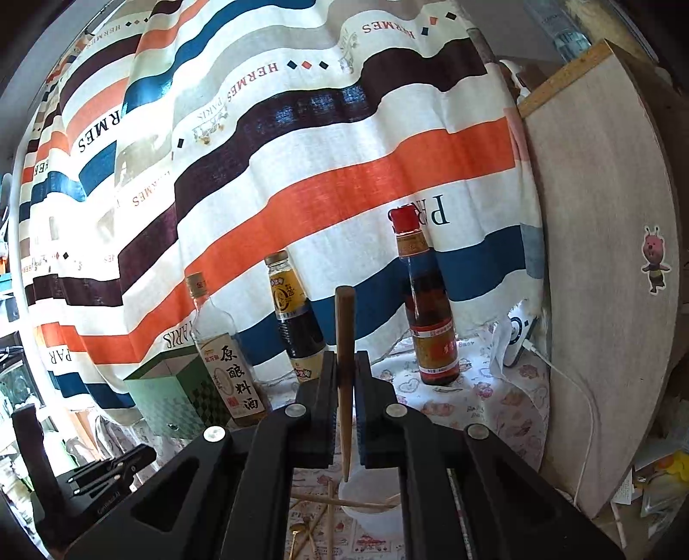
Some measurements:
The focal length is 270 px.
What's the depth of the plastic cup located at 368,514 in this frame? 21.4 centimeters from the camera.
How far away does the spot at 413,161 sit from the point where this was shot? Approximately 27.6 centimeters.
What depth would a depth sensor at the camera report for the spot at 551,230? Its depth is about 23.1 centimeters.
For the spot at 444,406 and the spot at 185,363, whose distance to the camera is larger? It would be the spot at 185,363.
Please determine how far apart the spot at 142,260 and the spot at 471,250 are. Around 50.7 centimeters, point to point.
